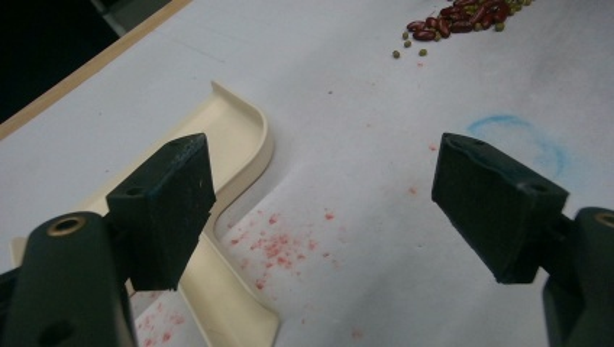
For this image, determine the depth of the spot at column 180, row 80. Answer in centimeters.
28.9 cm or so.
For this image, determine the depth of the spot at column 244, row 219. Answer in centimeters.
18.2 cm or so.
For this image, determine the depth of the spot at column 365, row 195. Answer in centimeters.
16.9 cm or so.
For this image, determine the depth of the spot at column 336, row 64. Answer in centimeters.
23.8 cm or so.
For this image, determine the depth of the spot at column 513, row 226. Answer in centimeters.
7.2 cm or so.
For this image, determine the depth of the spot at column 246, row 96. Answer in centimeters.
24.7 cm or so.
